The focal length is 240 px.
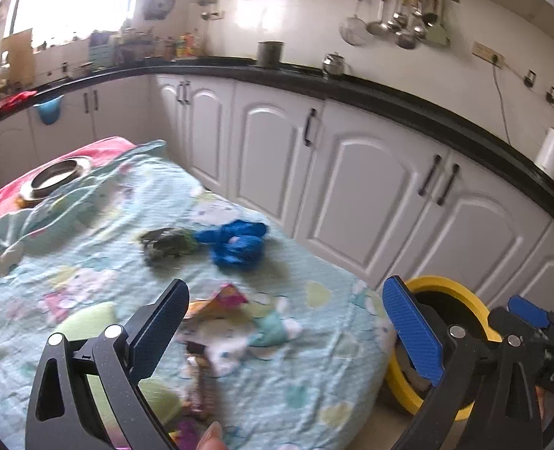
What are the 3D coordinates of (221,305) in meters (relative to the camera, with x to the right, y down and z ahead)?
(-0.053, 0.076, 0.213)

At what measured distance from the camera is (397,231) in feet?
2.21

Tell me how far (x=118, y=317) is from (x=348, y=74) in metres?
1.31

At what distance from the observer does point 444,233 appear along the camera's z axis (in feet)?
1.87

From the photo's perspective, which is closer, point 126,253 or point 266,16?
point 126,253

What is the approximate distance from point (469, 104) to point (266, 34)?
1229 mm

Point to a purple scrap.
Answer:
[184, 441]

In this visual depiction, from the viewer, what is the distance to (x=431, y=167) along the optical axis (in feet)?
1.71

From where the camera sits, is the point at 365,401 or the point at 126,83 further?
the point at 126,83

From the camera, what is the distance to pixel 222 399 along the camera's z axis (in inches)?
6.09

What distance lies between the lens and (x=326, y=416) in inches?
5.94

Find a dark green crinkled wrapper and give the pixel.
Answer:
[165,244]

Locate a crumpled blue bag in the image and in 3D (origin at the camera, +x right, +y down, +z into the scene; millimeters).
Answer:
(237, 244), at (-45, 22, 267)

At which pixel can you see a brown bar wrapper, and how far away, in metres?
(202, 381), 0.156 metres

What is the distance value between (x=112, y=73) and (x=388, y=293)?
1.61 metres

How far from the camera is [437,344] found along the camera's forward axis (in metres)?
0.06

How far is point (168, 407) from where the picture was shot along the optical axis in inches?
4.78

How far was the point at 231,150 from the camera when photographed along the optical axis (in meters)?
0.98

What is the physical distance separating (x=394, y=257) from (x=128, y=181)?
770 mm

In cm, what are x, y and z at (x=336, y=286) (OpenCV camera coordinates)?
(7.0, 7.3, 27.1)

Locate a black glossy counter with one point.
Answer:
(399,101)

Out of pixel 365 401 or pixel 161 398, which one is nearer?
pixel 161 398

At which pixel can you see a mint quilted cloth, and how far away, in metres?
[302,358], 0.195 metres
